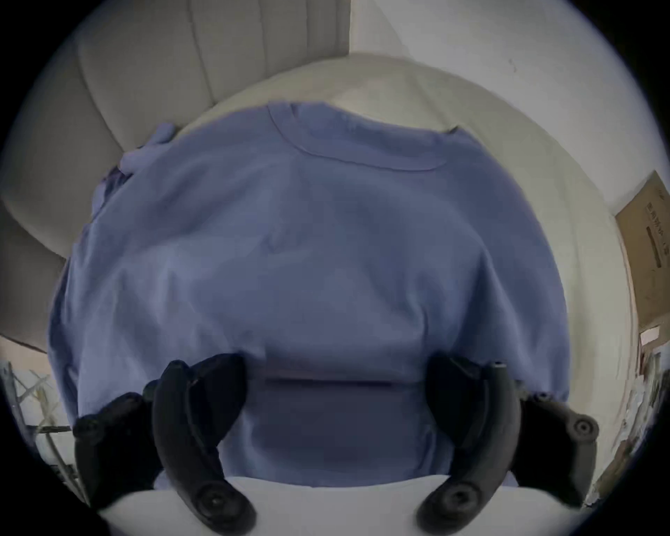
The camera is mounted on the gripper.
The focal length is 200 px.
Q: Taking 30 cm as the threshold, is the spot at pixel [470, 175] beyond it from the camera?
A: no
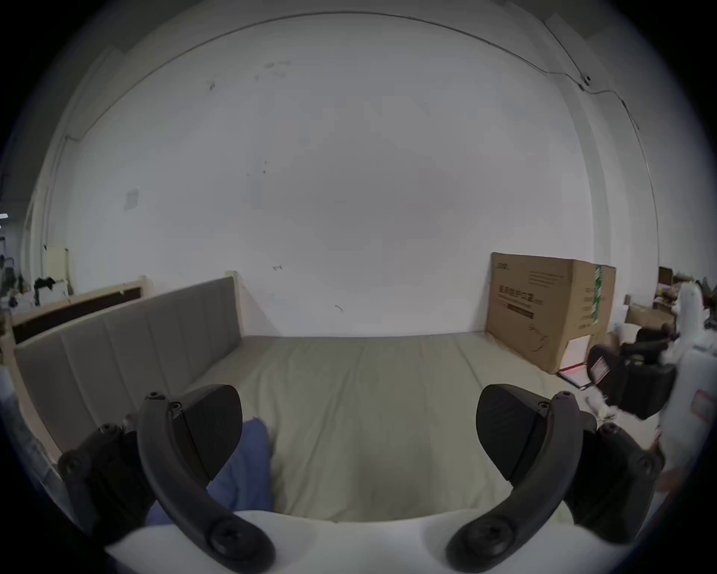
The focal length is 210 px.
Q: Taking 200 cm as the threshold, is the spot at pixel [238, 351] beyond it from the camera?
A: no
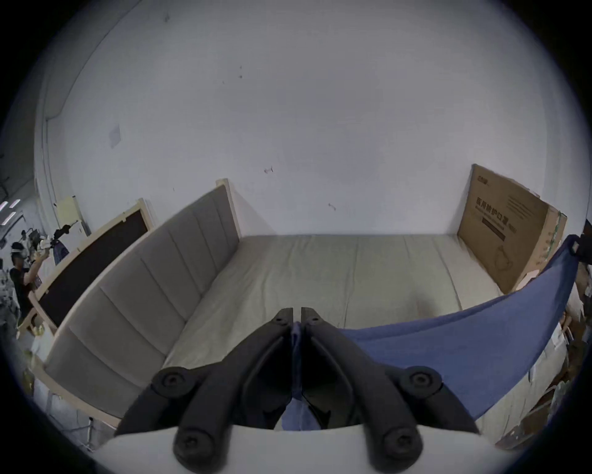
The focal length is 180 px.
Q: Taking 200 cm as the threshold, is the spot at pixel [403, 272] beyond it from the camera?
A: no
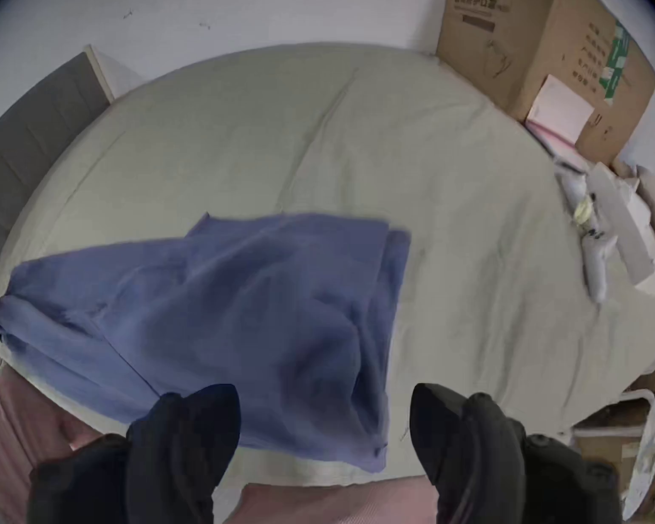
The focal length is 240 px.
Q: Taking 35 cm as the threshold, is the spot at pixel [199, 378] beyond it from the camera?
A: no
